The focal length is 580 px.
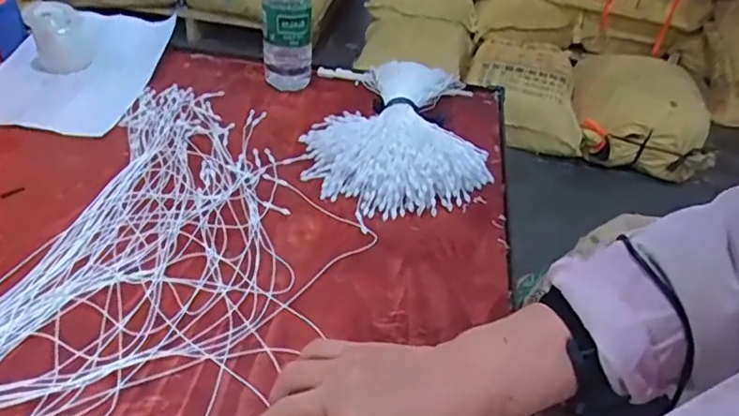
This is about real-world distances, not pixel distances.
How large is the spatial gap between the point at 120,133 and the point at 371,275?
0.362 m

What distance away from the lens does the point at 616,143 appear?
74.01 inches

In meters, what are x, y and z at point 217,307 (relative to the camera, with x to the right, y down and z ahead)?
(-0.127, 0.083, 0.483)

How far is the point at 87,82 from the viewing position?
774mm

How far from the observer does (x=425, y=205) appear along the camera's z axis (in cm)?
59.3

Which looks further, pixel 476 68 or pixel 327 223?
pixel 476 68

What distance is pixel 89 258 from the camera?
1.680ft

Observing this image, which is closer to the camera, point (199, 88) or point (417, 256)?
point (417, 256)

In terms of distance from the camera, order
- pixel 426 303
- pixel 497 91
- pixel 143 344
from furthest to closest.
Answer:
1. pixel 497 91
2. pixel 426 303
3. pixel 143 344

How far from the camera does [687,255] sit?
354 millimetres

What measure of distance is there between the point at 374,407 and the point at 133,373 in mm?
197

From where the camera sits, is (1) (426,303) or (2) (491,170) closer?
(1) (426,303)

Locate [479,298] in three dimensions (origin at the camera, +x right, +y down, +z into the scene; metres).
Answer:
(0.098, 0.080, 0.513)

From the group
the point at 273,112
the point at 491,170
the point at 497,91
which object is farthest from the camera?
the point at 497,91

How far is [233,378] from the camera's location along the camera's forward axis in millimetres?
429

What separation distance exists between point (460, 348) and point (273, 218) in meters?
0.263

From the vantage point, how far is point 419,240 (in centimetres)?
56.6

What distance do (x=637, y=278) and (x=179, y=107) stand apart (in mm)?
572

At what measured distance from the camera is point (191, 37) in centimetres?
261.7

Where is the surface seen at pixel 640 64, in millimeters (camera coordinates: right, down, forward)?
(1105, -588, 2365)

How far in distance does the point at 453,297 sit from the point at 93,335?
0.293 metres

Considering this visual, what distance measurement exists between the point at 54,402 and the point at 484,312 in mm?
336

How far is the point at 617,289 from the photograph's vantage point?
353 mm
